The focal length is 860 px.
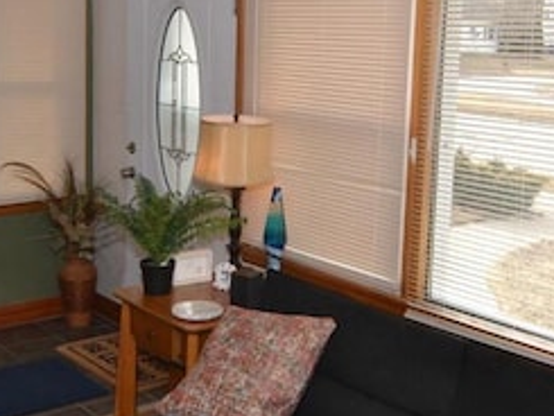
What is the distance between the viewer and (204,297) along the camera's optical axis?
359cm

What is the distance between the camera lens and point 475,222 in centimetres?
316

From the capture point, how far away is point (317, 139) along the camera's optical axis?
3.71m

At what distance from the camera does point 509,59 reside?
116 inches

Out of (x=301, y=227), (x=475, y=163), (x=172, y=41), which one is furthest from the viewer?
(x=172, y=41)

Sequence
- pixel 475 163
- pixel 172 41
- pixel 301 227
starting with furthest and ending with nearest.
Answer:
pixel 172 41 → pixel 301 227 → pixel 475 163

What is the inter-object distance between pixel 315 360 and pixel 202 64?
6.59ft

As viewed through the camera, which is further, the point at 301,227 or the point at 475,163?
the point at 301,227

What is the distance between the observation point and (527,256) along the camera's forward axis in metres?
2.99

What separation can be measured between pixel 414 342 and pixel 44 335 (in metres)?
2.91

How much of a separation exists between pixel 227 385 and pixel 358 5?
1572mm

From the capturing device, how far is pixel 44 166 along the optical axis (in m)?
5.20

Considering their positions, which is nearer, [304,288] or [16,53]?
[304,288]

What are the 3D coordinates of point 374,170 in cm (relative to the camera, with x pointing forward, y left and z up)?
(347, -40, 15)

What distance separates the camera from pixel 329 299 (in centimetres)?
305

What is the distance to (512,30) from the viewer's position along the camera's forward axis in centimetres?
294

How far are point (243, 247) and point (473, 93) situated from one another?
1493 mm

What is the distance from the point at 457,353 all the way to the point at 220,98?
6.85 ft

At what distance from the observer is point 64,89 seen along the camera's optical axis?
204 inches

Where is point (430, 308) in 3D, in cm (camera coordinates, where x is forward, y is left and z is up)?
(331, -59, -38)

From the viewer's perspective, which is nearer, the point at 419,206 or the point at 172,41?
the point at 419,206

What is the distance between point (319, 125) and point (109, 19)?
1.94 m

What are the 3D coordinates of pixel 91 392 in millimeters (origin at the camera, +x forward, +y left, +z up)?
(4292, 892, -884)
